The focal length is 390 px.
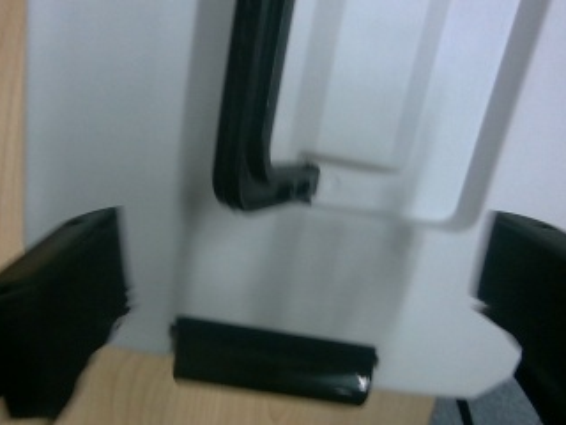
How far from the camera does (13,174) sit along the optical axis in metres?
0.255

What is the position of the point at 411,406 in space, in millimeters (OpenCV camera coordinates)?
(103, 157, 313)

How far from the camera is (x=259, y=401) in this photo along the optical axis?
1.013 feet

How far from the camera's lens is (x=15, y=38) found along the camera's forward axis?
9.18 inches

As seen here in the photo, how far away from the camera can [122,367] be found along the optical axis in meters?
0.296

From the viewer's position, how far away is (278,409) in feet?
1.020

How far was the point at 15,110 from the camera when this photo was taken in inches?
9.62

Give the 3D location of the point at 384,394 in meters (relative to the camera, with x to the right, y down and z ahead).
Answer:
(0.081, 0.145, 0.310)

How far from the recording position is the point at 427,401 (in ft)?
1.025

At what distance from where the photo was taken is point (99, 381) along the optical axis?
0.298 metres

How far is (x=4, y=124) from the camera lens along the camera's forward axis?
0.807 feet

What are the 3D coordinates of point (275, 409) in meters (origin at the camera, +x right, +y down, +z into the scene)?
(-0.007, 0.160, 0.311)
